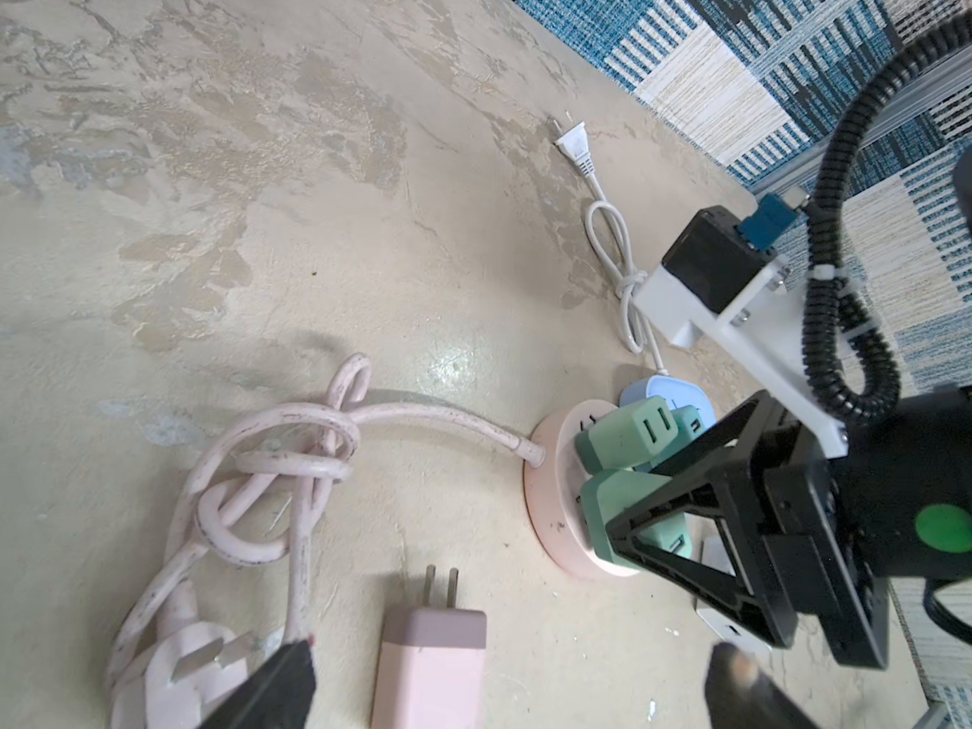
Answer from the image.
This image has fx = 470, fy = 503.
For a straight-on approach to the loose pink charger seen at <429, 667>, what lateral and vertical repositioning does the gripper need first? Report lengths in metres. Roughly is fine. Answer in JSON. Use signs: + is right and down.
Answer:
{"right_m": -0.03, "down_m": 0.11}
Tell me the along-axis distance from the gripper's tips to the loose pink charger seen at <429, 667>. Report lengths in metres. Roughly is fine. Answer in JSON.
Answer:
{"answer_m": 0.05}
